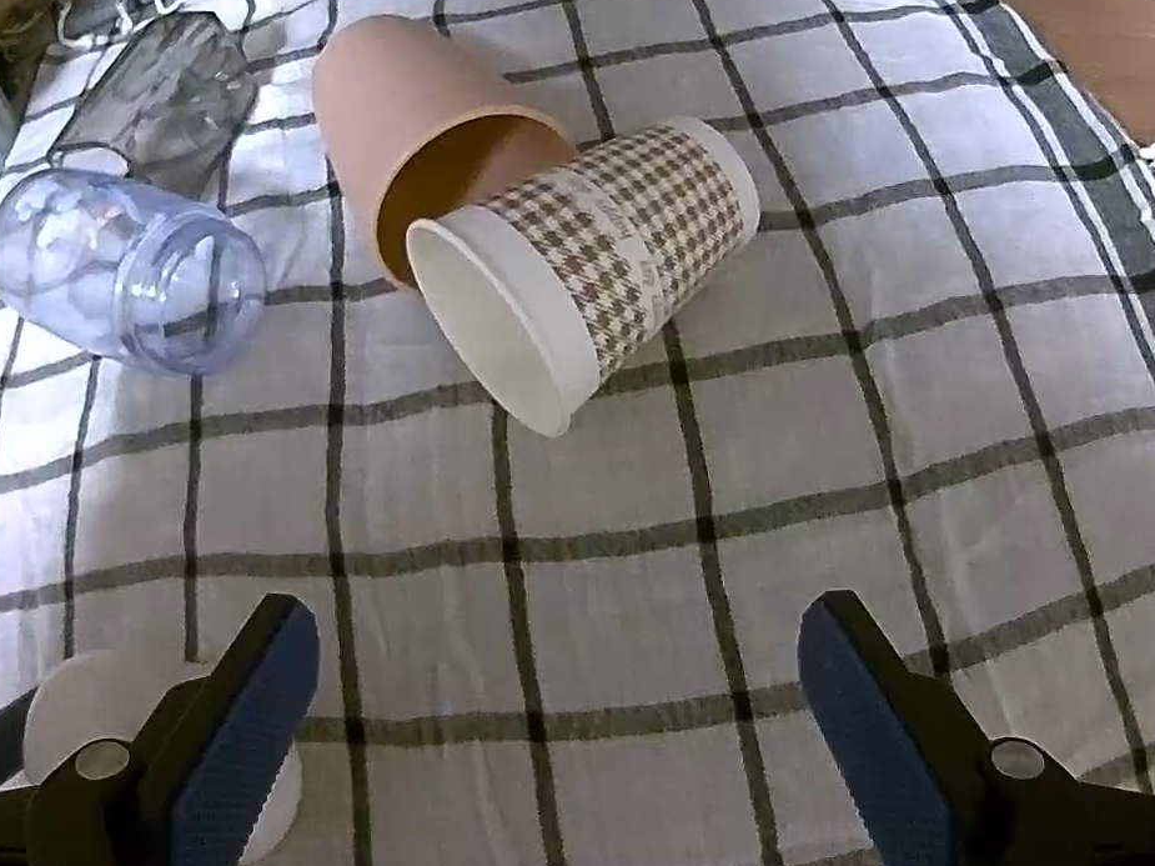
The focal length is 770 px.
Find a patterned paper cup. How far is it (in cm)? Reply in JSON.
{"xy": [556, 278], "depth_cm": 19.3}
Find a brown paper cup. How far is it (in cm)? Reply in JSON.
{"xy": [423, 130], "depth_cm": 21.2}
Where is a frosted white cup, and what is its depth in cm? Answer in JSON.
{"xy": [98, 695], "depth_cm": 17.6}
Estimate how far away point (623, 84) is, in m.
0.31
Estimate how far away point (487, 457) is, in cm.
24.2
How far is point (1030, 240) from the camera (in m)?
0.24
